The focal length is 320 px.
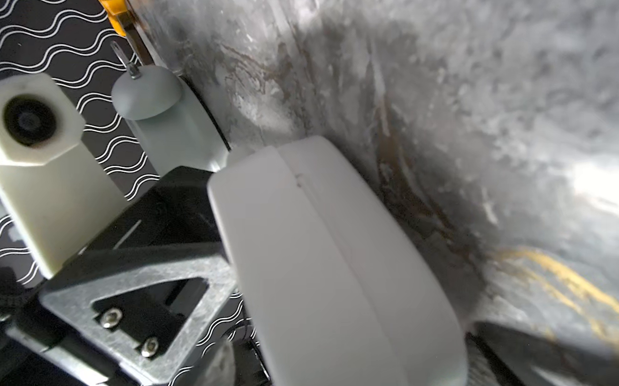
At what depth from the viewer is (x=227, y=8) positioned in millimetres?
125

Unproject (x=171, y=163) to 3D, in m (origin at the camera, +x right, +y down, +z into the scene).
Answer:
(-0.102, -0.021, 0.256)

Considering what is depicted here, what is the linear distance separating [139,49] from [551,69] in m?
0.376

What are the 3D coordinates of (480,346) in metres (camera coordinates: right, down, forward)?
(0.047, 0.039, 0.082)

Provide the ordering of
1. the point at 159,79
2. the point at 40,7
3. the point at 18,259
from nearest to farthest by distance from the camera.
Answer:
the point at 159,79 → the point at 40,7 → the point at 18,259

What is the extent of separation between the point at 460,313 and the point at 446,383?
3.0 centimetres

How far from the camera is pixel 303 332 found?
6.7 cm

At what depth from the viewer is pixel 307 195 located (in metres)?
0.084

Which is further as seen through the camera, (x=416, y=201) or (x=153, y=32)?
(x=153, y=32)

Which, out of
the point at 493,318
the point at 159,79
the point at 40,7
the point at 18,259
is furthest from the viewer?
the point at 18,259

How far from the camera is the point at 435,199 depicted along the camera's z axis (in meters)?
0.074

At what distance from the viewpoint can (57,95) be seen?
182 millimetres

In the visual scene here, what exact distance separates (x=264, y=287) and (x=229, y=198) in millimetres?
28

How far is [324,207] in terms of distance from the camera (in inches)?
3.24

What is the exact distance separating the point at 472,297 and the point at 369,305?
3.5 cm

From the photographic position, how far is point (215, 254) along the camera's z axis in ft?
0.454

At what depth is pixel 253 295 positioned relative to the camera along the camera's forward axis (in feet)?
0.241

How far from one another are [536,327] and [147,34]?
1.282 feet

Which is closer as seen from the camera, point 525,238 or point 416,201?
point 525,238

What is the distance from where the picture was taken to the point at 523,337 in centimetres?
7.1

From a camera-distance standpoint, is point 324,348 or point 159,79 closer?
point 324,348

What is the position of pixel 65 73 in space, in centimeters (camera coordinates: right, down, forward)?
(-42.5, -20.0, 61.7)

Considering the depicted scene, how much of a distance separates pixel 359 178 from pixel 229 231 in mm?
37
